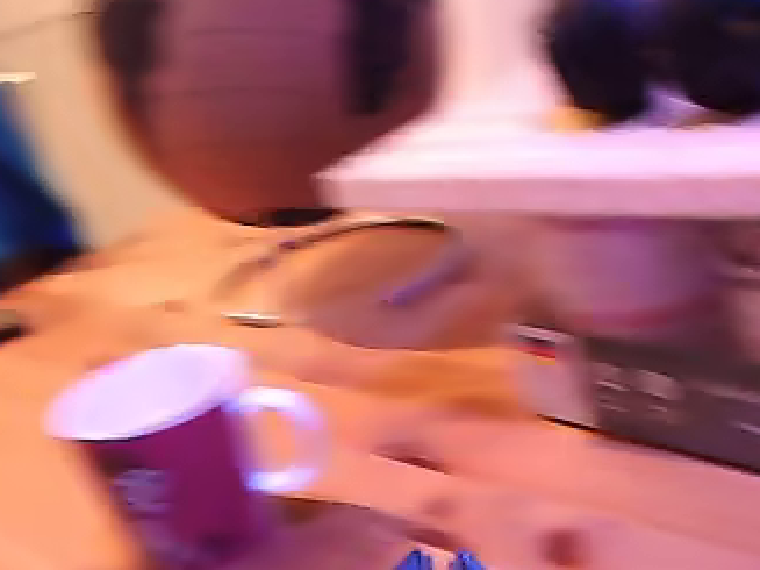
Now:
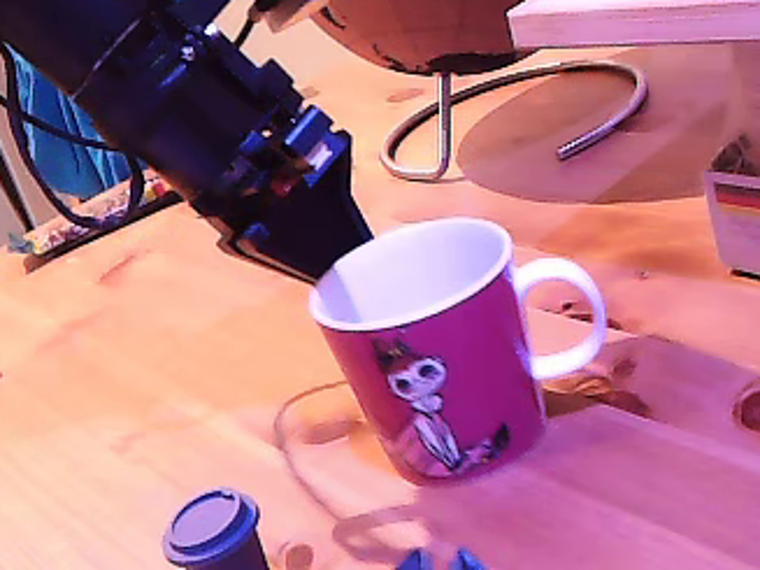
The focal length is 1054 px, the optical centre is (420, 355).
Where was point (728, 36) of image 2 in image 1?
[520, 209]
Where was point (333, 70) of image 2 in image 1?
[166, 218]
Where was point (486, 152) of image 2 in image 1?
[314, 299]
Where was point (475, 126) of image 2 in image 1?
[302, 274]
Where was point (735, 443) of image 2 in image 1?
out of view
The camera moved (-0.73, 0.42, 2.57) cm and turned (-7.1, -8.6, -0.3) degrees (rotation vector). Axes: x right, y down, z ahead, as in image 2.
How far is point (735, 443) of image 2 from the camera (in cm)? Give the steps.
Same point in image 1: out of view, so can't triangulate
Estimated depth ≈ 40.4 cm
